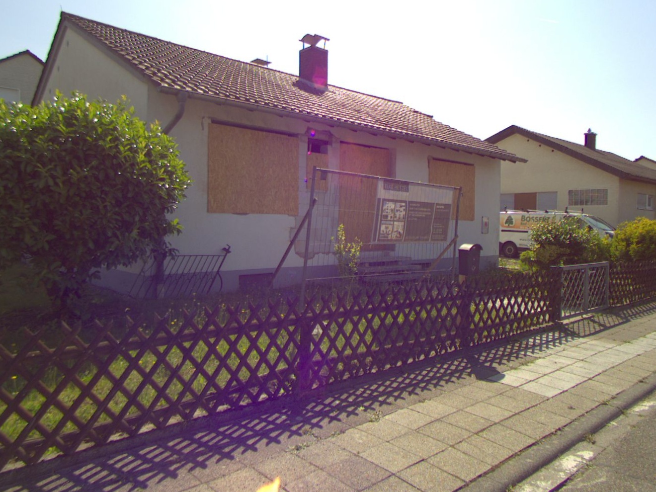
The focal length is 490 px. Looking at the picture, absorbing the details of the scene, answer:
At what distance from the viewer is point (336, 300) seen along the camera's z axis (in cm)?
748

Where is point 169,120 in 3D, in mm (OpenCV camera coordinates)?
(-2593, -1974, 7859)

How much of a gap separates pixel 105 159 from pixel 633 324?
307 inches

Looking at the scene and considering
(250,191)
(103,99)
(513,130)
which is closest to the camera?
(103,99)

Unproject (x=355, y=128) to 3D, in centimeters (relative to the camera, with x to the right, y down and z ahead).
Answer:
(56, -237, 1031)

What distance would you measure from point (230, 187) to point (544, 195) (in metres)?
21.6

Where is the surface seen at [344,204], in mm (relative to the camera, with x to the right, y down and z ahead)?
(382, -947, 11588)

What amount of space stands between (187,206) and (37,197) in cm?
379

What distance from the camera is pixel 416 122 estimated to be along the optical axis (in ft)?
46.7

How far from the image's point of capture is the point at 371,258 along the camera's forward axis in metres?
11.1

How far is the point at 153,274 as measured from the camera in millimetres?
8035

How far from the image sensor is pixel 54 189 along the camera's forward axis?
4704mm

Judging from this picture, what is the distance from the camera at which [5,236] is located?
456 cm

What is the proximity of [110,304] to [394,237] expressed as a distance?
14.1 ft

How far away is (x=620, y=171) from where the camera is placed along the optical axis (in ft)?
76.0

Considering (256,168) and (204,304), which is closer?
(204,304)

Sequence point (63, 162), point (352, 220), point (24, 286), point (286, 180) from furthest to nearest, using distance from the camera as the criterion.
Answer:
1. point (352, 220)
2. point (286, 180)
3. point (63, 162)
4. point (24, 286)

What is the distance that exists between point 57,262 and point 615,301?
922 cm

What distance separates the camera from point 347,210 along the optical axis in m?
11.6

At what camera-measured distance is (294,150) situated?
1010 cm

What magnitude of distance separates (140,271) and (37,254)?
3.41 meters

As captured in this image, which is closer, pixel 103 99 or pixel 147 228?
pixel 147 228

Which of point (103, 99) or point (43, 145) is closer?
point (43, 145)
